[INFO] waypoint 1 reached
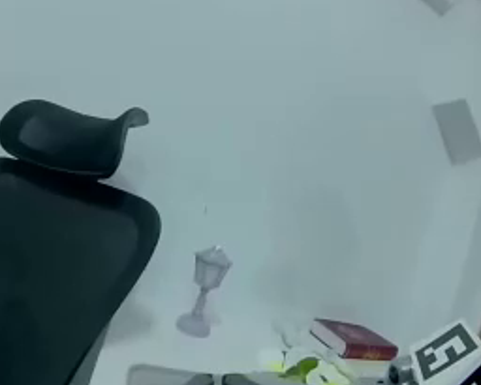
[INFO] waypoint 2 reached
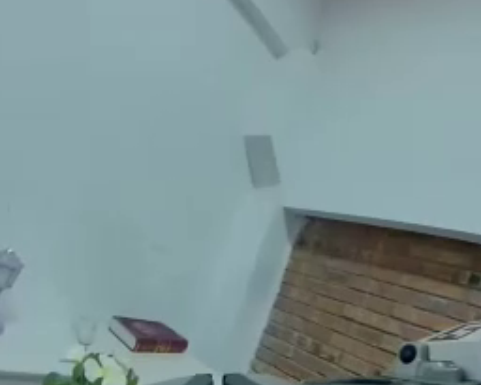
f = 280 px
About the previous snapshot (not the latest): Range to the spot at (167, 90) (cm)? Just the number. 69.8
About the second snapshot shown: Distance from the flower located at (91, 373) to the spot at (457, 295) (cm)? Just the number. 104.0
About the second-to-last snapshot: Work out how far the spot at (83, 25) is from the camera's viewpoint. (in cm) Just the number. 63.8
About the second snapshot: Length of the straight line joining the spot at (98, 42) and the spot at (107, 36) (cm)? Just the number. 3.7
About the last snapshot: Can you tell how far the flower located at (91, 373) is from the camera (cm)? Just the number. 25.8
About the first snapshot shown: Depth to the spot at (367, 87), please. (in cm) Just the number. 86.6
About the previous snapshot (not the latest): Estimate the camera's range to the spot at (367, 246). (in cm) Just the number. 84.8
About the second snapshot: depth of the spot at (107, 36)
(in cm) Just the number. 74.9
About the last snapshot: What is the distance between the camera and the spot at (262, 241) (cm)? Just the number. 109.6
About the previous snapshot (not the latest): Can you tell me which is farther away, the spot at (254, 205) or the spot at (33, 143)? spot at (254, 205)
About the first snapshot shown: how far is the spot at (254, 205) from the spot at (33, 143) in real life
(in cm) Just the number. 53.9
